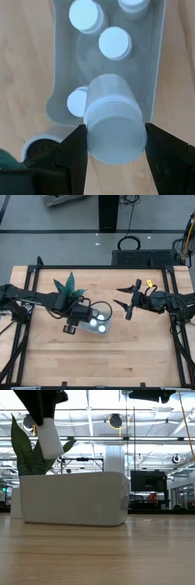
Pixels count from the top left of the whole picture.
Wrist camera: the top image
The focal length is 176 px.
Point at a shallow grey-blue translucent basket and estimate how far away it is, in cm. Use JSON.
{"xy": [159, 49], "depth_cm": 20.5}
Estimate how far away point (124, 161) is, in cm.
10.5
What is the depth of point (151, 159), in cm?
9.1
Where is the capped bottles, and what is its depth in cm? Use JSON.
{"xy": [115, 42], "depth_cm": 21.0}
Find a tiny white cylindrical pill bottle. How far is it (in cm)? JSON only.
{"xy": [113, 125], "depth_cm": 10.0}
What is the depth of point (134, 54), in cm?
27.3
